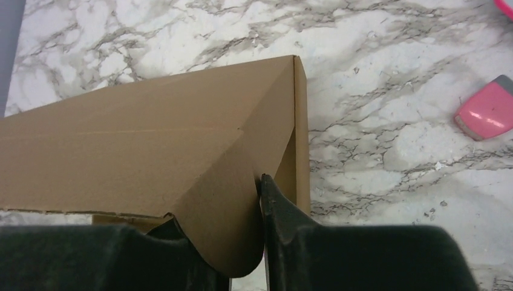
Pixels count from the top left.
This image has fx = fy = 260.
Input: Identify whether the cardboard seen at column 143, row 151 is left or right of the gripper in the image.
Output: Left.
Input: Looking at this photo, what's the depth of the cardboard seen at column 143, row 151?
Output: 0.116 m.
